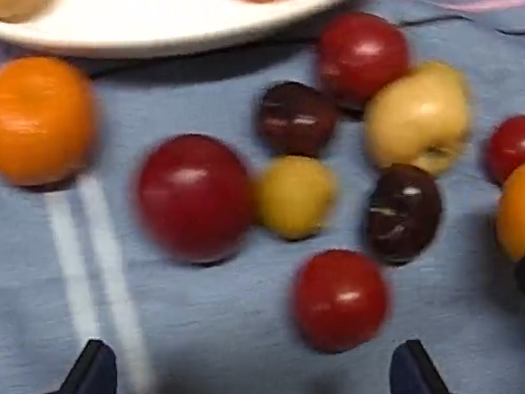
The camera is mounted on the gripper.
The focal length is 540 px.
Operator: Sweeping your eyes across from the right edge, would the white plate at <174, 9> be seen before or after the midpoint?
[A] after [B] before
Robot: A
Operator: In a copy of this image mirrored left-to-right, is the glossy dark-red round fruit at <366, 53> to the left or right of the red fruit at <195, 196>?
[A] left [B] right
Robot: A
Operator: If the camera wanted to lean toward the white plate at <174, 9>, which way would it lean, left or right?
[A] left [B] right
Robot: A
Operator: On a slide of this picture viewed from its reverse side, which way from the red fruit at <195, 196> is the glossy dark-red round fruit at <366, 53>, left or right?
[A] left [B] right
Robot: A
